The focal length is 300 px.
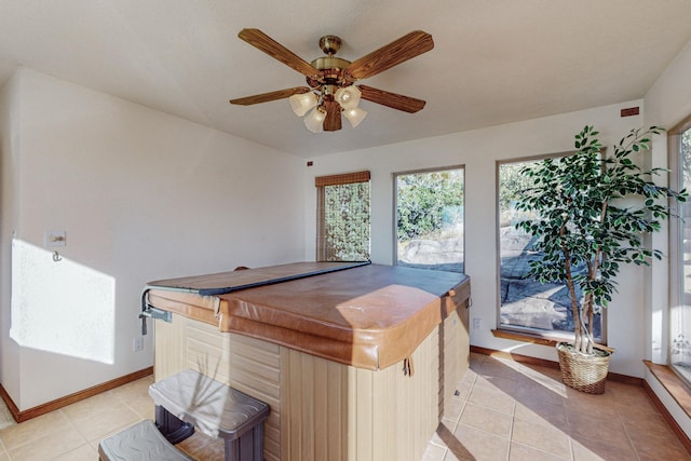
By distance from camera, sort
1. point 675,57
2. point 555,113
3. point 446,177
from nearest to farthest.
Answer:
point 675,57
point 555,113
point 446,177

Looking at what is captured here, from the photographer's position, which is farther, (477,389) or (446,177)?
(446,177)

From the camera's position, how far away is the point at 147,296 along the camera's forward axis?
1894mm

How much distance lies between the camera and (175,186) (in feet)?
9.62

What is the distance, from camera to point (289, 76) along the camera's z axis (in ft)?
7.02

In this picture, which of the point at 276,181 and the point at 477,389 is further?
the point at 276,181

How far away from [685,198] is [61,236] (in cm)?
434

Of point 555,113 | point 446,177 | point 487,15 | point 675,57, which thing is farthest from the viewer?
point 446,177

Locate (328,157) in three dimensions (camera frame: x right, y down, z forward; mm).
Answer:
(-243, -1068, 4348)

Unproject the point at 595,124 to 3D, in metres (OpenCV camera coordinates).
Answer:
(2.23, -0.95, 2.67)

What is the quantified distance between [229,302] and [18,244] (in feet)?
5.99

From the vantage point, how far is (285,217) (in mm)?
4215

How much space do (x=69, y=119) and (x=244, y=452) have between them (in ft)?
8.70

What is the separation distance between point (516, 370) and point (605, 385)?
2.08 ft

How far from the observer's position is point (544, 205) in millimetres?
2559

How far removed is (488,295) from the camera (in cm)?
312

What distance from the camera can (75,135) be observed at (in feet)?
7.57

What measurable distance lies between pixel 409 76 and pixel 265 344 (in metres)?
1.99

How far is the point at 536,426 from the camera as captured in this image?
195 cm

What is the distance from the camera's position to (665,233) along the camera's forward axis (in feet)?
7.32

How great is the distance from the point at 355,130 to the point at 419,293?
2.18m

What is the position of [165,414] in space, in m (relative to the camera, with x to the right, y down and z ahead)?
(-1.04, 1.06, 1.72)

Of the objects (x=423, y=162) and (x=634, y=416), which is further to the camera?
(x=423, y=162)
